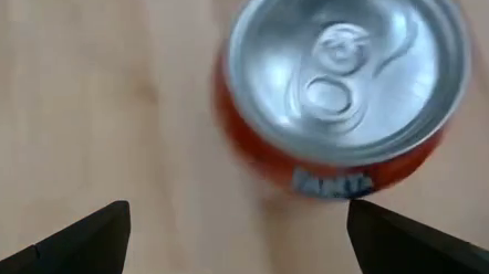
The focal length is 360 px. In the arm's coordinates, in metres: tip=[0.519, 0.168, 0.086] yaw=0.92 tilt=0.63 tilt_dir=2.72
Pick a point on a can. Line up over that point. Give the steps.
Can: pixel (344, 72)
Going straight down, the gripper lands at: (254, 224)
Gap right in the picture ≈ 0.027 m
Gap up in the picture ≈ 0.031 m
Picture right, in the arm's axes = (cos(yaw), sin(yaw)) = (cos(0.92), sin(0.92)) = (0.606, 0.796)
Picture up, in the arm's axes = (-sin(yaw), cos(yaw)) = (-0.796, 0.606)
Move = gap right * picture right + gap up * picture up = 0.027 * (0.606, 0.796) + 0.031 * (-0.796, 0.606) = (-0.008, 0.040) m
New position = tip + move = (0.519, 0.168) + (-0.008, 0.040) = (0.511, 0.208) m
Distance to move = sqrt((-0.008)^2 + 0.040^2) = 0.041 m
Lined up already (within 0.02 m)? 0.041 >= 0.02, so no
